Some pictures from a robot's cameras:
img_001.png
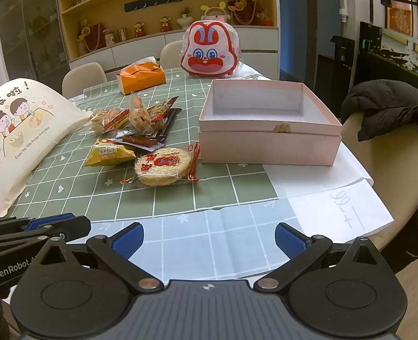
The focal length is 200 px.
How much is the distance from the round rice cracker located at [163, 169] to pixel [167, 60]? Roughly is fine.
123 centimeters
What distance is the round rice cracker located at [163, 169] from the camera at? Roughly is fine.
25 centimeters
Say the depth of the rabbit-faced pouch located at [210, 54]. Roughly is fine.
60 centimeters
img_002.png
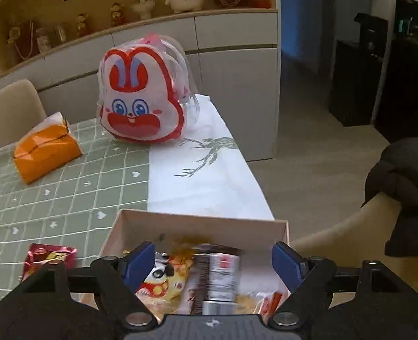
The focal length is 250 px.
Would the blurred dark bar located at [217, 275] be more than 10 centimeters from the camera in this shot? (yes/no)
Yes
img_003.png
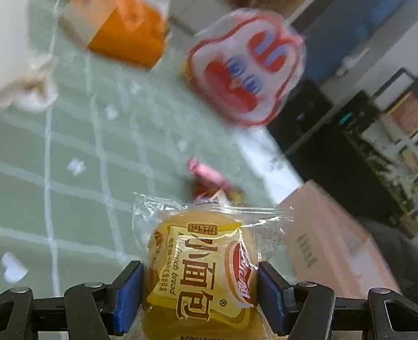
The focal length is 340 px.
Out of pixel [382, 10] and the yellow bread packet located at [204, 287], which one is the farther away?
Pixel [382, 10]
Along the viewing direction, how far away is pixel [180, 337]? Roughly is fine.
11 centimeters
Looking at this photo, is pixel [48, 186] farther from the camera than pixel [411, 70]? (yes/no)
No
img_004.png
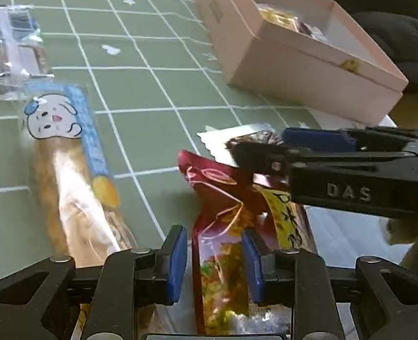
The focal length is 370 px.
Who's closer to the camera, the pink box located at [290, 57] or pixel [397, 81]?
The pink box located at [290, 57]
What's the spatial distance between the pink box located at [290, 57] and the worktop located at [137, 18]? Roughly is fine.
15 centimeters
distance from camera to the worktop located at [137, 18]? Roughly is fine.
33 centimeters
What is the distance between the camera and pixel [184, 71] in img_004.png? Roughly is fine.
30 centimeters
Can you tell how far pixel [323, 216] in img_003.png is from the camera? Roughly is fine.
40 centimeters
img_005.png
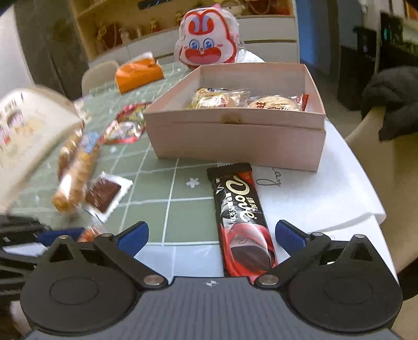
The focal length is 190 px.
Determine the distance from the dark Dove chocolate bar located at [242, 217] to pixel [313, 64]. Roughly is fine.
357 centimeters
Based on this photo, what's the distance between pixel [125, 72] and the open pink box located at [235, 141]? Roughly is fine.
53 centimeters
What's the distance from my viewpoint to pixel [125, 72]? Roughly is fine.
52 centimeters
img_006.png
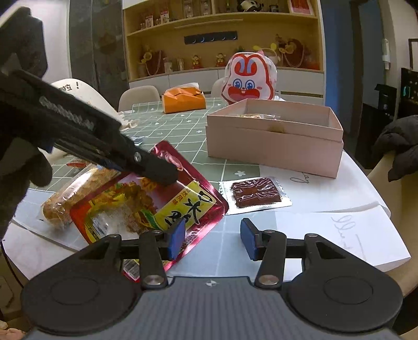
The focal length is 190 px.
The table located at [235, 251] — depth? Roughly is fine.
15 centimeters
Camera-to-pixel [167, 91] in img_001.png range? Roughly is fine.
58 centimeters
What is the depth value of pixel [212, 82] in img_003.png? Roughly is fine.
60 centimeters
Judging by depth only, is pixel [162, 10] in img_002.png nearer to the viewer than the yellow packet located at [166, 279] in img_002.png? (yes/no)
No
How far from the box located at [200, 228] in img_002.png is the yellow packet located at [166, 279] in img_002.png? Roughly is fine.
7 centimeters
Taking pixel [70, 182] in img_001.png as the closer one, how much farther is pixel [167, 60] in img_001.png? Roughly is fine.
92 centimeters
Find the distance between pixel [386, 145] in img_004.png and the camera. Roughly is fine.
22 centimeters
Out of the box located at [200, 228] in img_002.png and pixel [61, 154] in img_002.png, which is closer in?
The box located at [200, 228] in img_002.png
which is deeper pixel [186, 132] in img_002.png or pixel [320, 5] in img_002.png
Pixel [320, 5] in img_002.png
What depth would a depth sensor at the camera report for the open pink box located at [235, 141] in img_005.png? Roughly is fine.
20 centimeters
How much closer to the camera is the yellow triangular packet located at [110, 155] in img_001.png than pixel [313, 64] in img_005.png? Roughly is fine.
233 centimeters
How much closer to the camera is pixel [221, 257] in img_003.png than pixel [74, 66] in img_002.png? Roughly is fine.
101 centimeters
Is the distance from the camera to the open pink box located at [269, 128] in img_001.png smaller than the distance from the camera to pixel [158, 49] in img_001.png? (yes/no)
Yes
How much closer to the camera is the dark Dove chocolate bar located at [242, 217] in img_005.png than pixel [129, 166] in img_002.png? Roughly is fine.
30 centimeters
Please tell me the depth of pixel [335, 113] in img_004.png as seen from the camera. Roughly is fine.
37 centimeters
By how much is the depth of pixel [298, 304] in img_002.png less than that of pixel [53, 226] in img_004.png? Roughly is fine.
10 centimeters
